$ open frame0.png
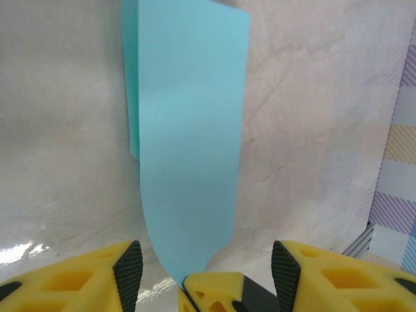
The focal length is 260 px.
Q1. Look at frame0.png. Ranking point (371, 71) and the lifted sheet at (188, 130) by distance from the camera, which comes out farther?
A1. Point (371, 71).

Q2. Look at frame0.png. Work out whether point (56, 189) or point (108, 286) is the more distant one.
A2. Point (56, 189).

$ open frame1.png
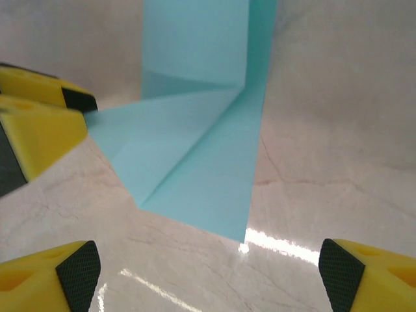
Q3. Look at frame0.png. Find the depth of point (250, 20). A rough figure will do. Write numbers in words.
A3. Two hundred millimetres.

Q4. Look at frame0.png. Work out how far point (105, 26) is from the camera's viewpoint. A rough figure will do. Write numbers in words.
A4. One hundred thirty-two millimetres.

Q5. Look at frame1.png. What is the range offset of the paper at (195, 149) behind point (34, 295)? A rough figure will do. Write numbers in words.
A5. One hundred twenty millimetres.

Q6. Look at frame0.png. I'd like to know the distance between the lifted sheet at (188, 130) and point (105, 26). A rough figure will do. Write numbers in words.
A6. Seventy-eight millimetres.

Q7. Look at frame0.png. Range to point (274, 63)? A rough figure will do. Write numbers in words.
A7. Two hundred thirty-two millimetres.

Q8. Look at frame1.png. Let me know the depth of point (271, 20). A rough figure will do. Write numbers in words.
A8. One hundred forty-five millimetres.

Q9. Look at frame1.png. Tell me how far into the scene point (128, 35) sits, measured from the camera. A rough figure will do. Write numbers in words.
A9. One hundred ninety-four millimetres.

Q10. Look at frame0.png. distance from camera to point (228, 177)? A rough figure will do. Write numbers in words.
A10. Two hundred eighteen millimetres.

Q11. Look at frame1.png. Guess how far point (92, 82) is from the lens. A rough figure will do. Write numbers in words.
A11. Two hundred twenty millimetres.

